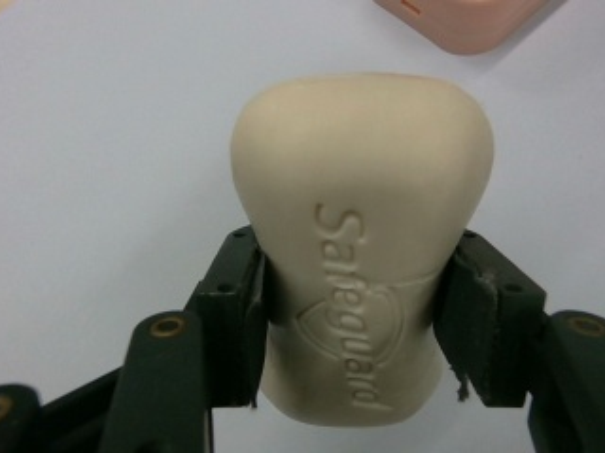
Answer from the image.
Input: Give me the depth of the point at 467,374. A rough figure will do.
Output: That's 0.08 m.
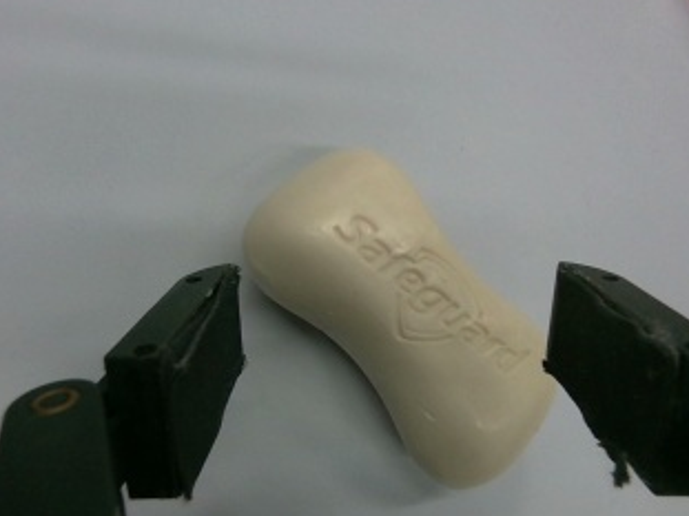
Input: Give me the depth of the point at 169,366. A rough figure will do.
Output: That's 0.07 m.
